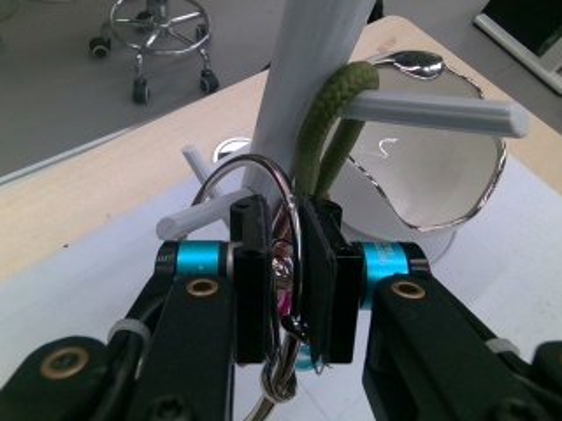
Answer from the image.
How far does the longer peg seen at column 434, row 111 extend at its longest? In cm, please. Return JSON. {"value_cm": 4.0}
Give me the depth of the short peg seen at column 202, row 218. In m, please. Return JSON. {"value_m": 0.103}
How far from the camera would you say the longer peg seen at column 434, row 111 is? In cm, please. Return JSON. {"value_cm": 8.6}
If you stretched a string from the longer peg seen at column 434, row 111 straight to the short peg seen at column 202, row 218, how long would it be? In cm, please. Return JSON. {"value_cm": 6.2}
